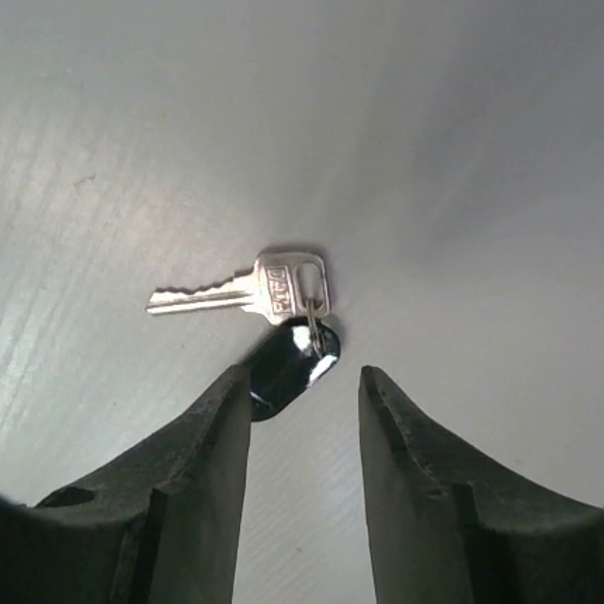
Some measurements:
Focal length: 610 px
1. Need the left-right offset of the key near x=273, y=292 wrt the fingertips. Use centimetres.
0.8 cm to the left
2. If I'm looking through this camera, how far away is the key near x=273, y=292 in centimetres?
17.2 cm
